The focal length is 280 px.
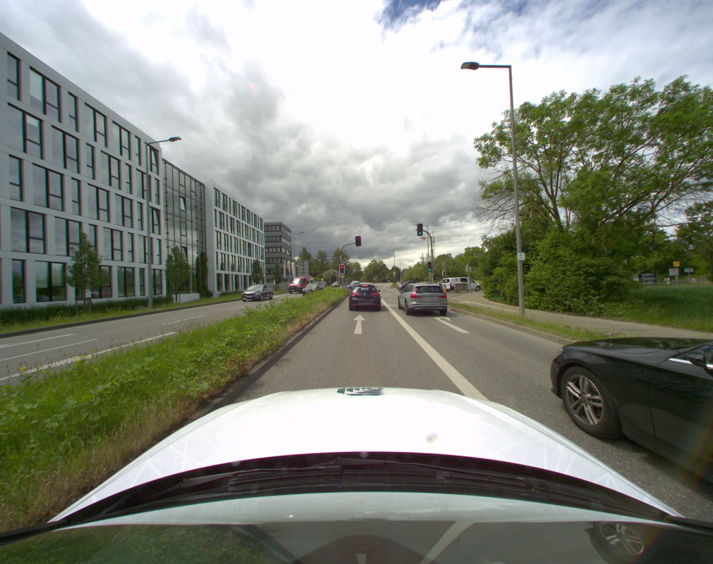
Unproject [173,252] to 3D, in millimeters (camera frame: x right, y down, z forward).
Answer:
(-18764, -2978, 28954)

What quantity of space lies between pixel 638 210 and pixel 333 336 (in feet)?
63.6

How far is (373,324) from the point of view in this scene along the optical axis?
10.2 meters

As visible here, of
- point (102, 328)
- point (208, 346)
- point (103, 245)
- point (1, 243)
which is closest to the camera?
point (208, 346)

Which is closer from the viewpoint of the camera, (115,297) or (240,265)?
(115,297)

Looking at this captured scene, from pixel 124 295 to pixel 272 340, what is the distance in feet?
100

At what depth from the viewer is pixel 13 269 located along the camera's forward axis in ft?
62.9

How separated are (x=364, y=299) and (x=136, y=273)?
28.0m

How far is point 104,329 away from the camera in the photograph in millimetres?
10410

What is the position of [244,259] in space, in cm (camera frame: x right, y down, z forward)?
(-2285, -448, 5802)

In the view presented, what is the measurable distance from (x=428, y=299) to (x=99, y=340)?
37.7ft

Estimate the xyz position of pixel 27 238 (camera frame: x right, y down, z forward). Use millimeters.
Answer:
(-23462, -3057, 20168)

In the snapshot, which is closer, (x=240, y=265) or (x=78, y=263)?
(x=78, y=263)

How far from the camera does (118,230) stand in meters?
27.7

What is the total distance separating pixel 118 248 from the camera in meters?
27.9

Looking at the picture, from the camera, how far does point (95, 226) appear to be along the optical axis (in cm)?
2531

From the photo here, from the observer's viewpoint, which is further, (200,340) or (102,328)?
(102,328)

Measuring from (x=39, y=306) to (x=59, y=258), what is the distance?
3.80 meters

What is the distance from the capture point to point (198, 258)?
43246 millimetres

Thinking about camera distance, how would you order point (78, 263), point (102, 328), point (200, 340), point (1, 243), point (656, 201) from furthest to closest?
1. point (78, 263)
2. point (1, 243)
3. point (656, 201)
4. point (102, 328)
5. point (200, 340)

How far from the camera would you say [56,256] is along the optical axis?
2190 cm

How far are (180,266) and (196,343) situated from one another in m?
28.4

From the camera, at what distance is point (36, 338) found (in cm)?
906
